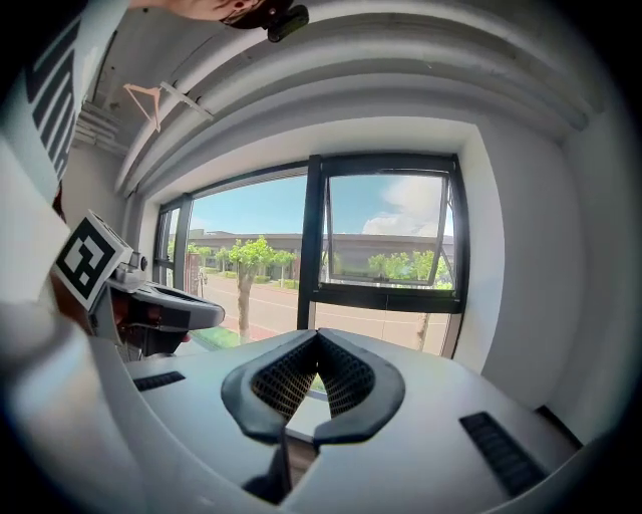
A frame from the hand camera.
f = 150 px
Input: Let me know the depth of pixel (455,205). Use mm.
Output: Maybe 671mm.
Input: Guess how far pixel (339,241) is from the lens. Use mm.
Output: 951mm, roughly.
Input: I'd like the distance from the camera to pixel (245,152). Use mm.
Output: It's 840mm away.
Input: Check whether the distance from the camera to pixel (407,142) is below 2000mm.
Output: Yes
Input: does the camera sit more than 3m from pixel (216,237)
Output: No
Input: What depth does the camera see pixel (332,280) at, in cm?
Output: That's 94.6cm.
